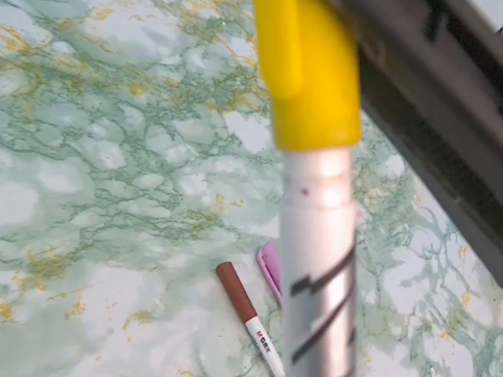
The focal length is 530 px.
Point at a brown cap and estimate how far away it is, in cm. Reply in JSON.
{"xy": [223, 270], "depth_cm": 36.8}
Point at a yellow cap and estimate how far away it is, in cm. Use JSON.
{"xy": [307, 54], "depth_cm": 5.6}
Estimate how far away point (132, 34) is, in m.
0.423
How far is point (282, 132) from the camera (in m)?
0.058
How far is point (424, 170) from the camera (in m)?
0.083
